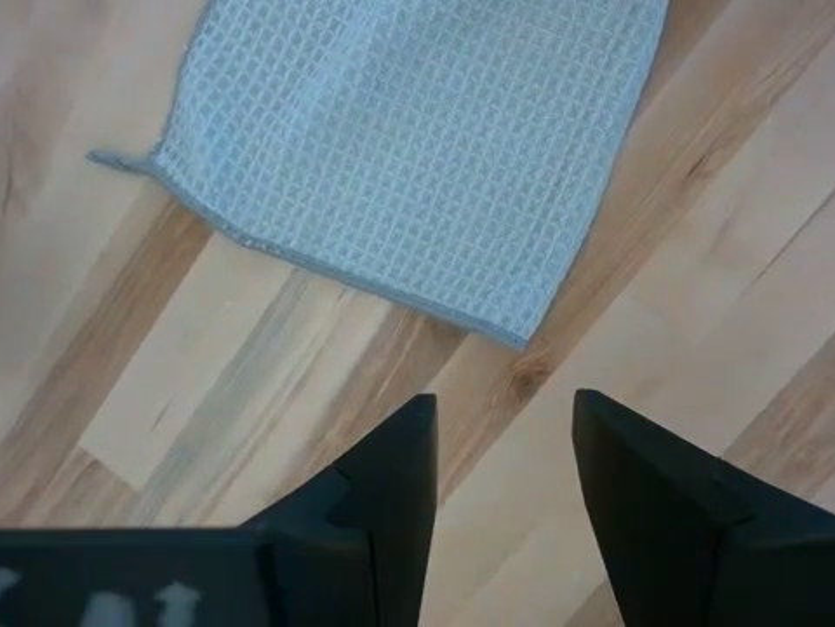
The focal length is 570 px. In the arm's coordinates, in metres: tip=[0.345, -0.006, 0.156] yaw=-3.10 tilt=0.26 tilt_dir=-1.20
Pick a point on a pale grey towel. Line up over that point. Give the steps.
Pale grey towel: pixel (388, 145)
Spot straight below the gripper: (503, 327)
Gap right in the image: about -0.053 m
Gap up in the image: about 0.085 m
Image right, in the arm's axes = (cos(yaw), sin(yaw)) = (cos(-3.10), sin(-3.10)) = (-0.999, -0.042)
Image up, in the arm's axes = (-sin(yaw), cos(yaw)) = (0.042, -0.999)
Move = gap right * image right + gap up * image up = -0.053 * (-0.999, -0.042) + 0.085 * (0.042, -0.999) = (0.057, -0.083) m
Target = tip + move = (0.345, -0.006) + (0.057, -0.083) = (0.402, -0.089) m
Distance to move = sqrt(0.057^2 + (-0.083)^2) = 0.101 m
Lined up before the move (within 0.02 m)? 0.101 >= 0.02, so no
